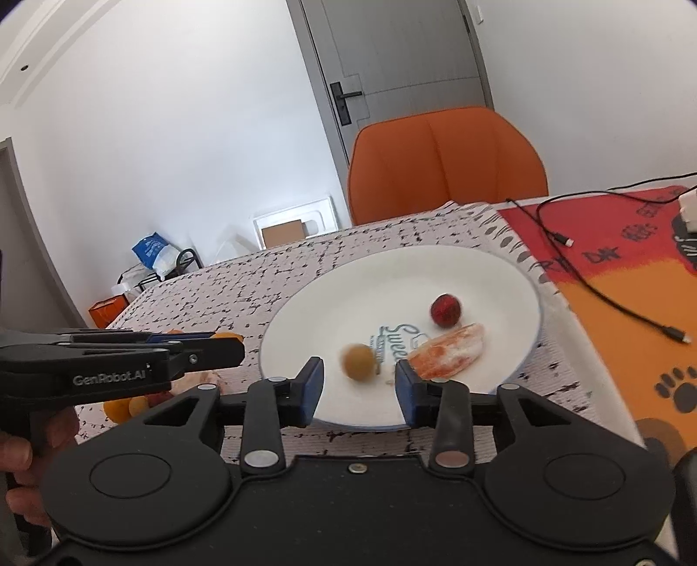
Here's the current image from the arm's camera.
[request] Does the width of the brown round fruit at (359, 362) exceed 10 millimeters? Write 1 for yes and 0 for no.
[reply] 1
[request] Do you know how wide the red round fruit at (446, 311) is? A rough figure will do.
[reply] Around 24 millimeters across.
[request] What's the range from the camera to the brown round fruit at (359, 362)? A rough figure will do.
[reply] Roughly 214 millimeters from the viewpoint.
